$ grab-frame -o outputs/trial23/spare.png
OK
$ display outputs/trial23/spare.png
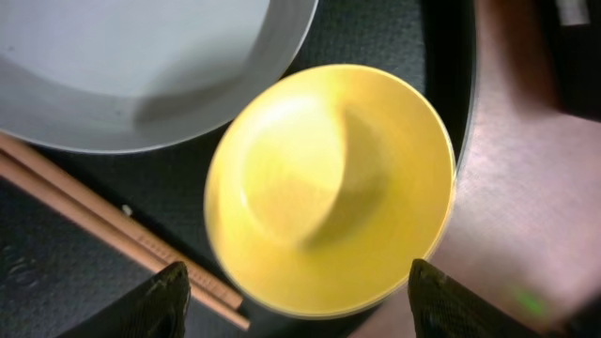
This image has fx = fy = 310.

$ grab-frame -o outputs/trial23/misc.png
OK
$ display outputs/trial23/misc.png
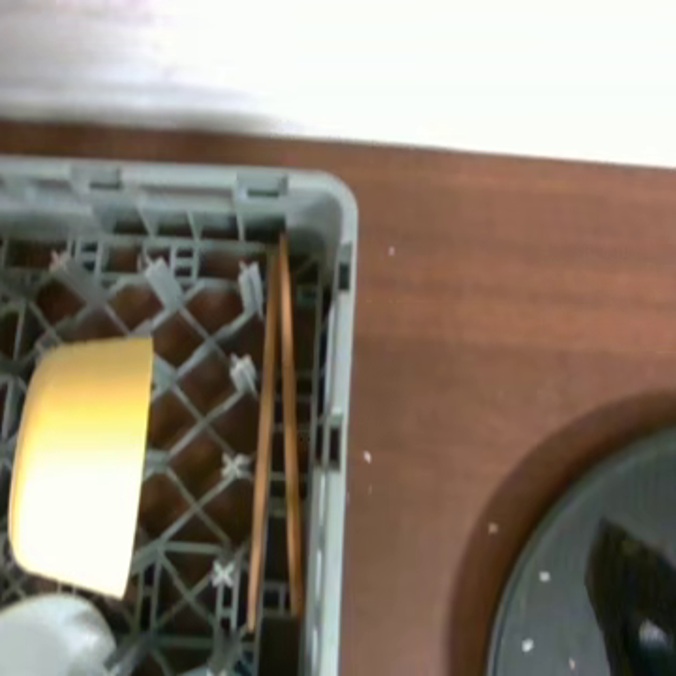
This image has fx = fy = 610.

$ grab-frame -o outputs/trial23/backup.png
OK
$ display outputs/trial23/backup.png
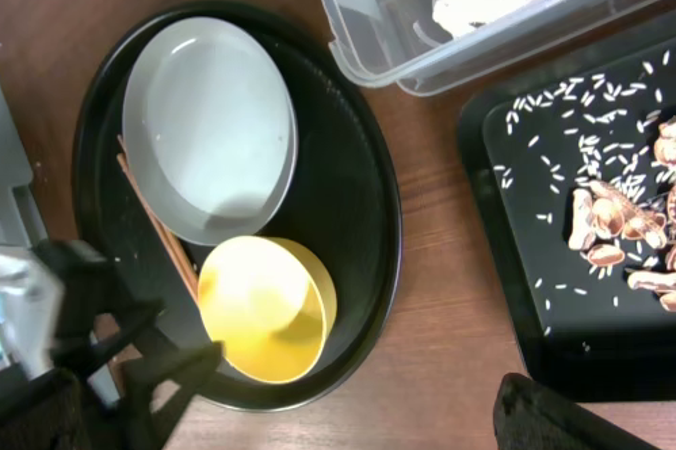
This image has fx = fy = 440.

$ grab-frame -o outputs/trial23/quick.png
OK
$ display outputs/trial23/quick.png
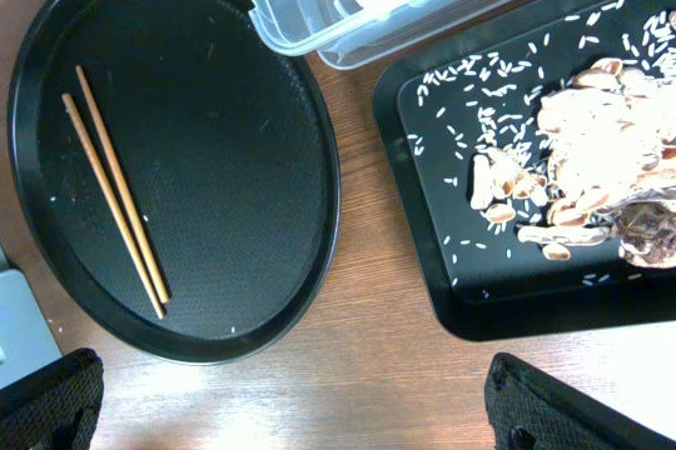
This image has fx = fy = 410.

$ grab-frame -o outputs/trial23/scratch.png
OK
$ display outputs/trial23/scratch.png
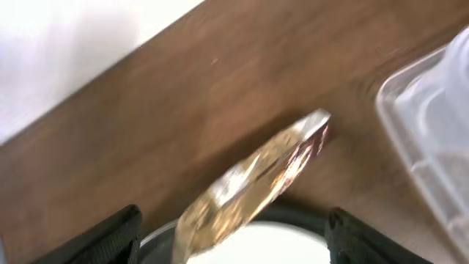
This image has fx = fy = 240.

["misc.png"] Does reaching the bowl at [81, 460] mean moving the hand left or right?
Left.
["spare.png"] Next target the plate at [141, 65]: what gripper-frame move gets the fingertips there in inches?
Left: 3.0 inches, then up: 2.1 inches, then forward: 3.3 inches.
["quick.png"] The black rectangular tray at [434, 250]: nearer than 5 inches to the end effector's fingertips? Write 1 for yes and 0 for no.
0
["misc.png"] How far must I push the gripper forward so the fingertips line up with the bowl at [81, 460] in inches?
~4.9 inches.
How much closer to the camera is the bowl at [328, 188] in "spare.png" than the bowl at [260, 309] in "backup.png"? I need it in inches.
8.2 inches.
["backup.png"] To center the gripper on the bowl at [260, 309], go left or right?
Left.
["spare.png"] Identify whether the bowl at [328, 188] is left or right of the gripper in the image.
Right.
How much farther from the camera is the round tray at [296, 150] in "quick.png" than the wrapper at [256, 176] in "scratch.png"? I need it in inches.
5.3 inches.
